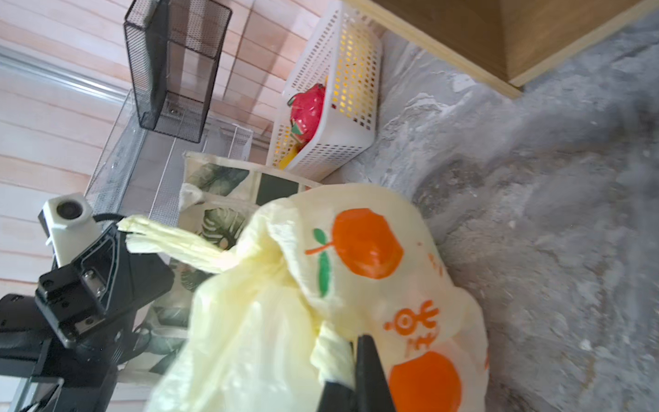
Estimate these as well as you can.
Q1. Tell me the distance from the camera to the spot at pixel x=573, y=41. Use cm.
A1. 19.7 cm

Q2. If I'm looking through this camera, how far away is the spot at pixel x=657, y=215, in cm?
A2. 15.9 cm

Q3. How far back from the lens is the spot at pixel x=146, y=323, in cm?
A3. 39.0 cm

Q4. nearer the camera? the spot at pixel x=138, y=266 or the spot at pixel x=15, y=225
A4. the spot at pixel x=138, y=266

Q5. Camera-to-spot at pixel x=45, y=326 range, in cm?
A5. 35.2 cm

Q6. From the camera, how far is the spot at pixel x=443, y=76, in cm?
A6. 35.3 cm

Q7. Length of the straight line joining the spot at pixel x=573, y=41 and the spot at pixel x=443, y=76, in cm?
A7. 16.5 cm

